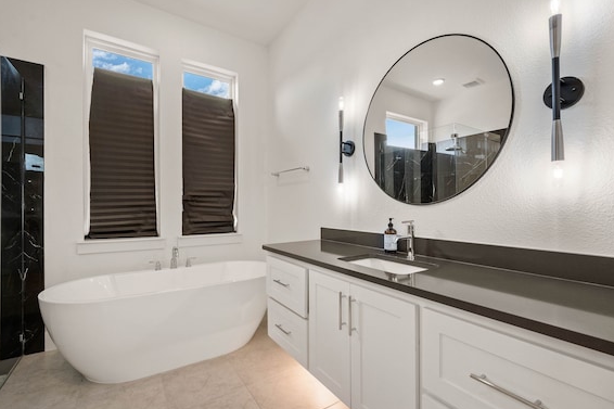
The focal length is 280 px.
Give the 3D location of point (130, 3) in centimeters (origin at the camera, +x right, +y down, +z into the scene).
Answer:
(-161, -183, 263)

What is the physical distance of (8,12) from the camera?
7.11 ft

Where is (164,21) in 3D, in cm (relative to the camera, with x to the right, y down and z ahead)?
(-138, -177, 278)

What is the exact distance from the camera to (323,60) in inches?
93.1

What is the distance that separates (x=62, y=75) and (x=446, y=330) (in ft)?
10.5

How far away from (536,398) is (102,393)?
7.42 feet

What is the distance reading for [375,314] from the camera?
109 centimetres

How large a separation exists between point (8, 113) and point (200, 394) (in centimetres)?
244

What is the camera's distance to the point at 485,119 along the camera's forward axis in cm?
131

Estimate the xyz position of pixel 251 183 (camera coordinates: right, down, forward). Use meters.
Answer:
(-0.64, -0.23, 3.26)

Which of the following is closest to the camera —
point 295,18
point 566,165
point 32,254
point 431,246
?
point 566,165

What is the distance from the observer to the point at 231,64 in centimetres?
314

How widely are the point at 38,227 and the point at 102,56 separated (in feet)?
5.26

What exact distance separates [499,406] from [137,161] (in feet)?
9.78

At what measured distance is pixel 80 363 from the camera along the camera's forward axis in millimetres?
1781

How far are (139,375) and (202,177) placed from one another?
1806 mm

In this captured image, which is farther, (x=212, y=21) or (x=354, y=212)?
(x=212, y=21)

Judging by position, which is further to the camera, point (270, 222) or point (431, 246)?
point (270, 222)

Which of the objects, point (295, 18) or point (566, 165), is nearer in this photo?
point (566, 165)

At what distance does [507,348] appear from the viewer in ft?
2.33

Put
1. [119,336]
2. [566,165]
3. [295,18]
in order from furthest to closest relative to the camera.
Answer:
[295,18] > [119,336] > [566,165]

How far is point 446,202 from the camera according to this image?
145 centimetres

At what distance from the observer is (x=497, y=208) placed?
125 cm
